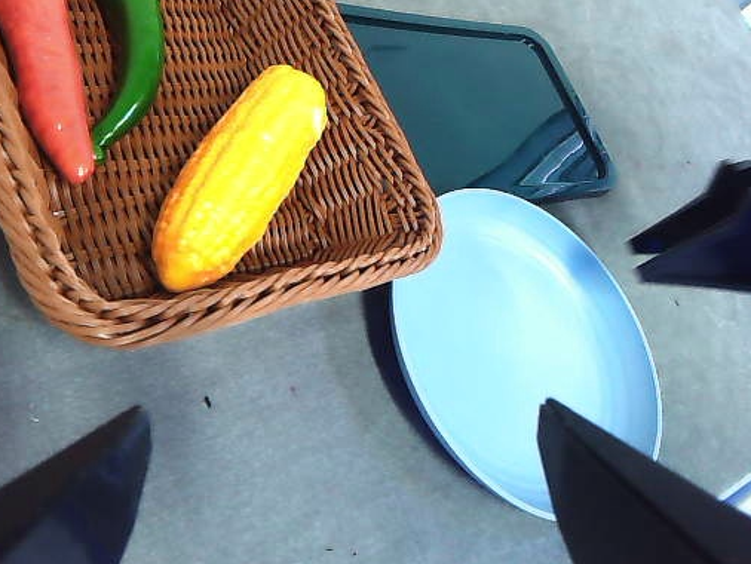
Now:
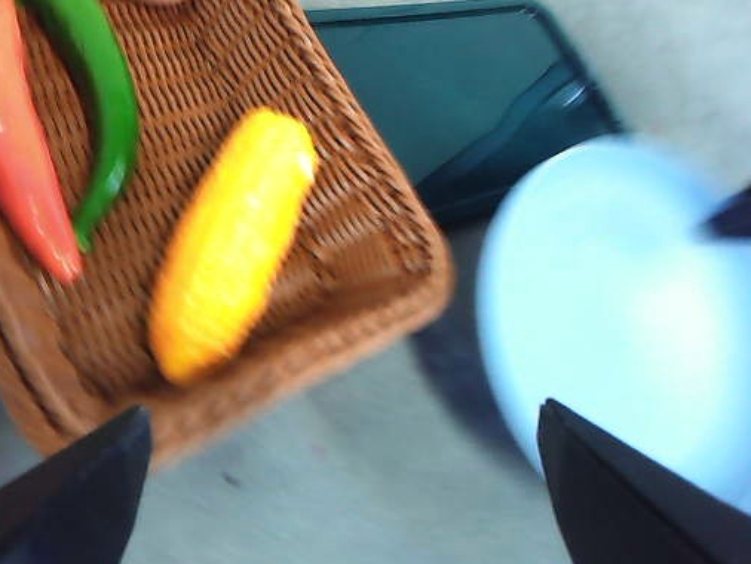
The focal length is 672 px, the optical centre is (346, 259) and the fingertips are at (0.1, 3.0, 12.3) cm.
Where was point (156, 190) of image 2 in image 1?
[170, 126]
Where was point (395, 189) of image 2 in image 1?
[399, 153]
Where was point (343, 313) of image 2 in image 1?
[338, 257]
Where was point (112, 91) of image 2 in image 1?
[142, 22]
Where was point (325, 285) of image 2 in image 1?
[321, 242]
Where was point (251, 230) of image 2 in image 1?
[262, 161]
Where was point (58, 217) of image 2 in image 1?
[78, 125]
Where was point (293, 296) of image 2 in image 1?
[289, 245]
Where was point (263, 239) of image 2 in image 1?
[272, 172]
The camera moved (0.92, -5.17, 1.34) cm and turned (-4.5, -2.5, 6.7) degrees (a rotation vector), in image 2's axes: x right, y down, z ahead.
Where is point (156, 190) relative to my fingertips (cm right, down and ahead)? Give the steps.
In image 1: (170, 126)
Lens distortion: small
With the camera's turn undone = (170, 126) rotated by (4.5, 2.5, -6.7) degrees = (181, 92)
Parallax in y = 92 - 190 = -98 px
Pixels from centre = 92 - 259 = -167 px
Depth = (focal length · move down - pixels from centre · move ahead) / parallax = (672 · (-5.17) - (-167) · 1.34) / (-98) = (-3474.24 - (-223.78)) / (-98) = -3250.46 / (-98) = 33.2 cm
Right of the camera = (x - centre x) · depth / focal length = (156 - 346) · 33.2 / 672 = -9.4 cm
Down from the camera = (y - centre y) · depth / focal length = (190 - 259) · 33.2 / 672 = -3.4 cm
From the fingertips = (right, down, depth) - fingertips = (-9.4, -3.4, 33.2) - (0.1, 3.0, 12.3) = (-9.5, -6.4, 20.9) cm
Between the fingers? no
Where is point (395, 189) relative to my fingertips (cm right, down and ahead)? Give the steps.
In image 1: (399, 153)
Lens distortion: small
With the camera's turn undone = (399, 153) rotated by (4.5, 2.5, -6.7) degrees = (414, 90)
Parallax in y = 90 - 189 = -99 px
Pixels from centre = 90 - 259 = -169 px
Depth = (focal length · move down - pixels from centre · move ahead) / parallax = (672 · (-5.17) - (-169) · 1.34) / (-99) = (-3474.24 - (-226.46)) / (-99) = -3247.78 / (-99) = 32.8 cm
Right of the camera = (x - centre x) · depth / focal length = (395 - 346) · 32.8 / 672 = 2.4 cm
Down from the camera = (y - centre y) · depth / focal length = (189 - 259) · 32.8 / 672 = -3.4 cm
From the fingertips = (right, down, depth) - fingertips = (2.4, -3.4, 32.8) - (0.1, 3.0, 12.3) = (2.3, -6.4, 20.5) cm
Between the fingers? no
